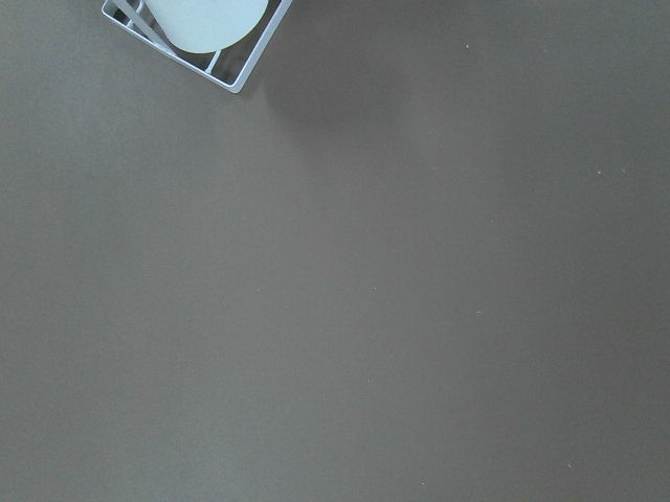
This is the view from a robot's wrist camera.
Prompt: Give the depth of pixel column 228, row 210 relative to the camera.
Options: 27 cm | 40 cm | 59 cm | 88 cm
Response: 40 cm

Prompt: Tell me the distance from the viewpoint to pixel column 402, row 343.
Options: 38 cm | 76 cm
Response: 38 cm

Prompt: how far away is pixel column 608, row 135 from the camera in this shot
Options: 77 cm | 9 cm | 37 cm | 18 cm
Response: 37 cm

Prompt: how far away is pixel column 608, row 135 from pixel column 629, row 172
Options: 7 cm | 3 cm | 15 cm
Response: 3 cm

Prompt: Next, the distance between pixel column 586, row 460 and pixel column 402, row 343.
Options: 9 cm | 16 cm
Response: 16 cm

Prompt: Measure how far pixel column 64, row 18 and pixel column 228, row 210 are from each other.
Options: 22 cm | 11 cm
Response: 22 cm

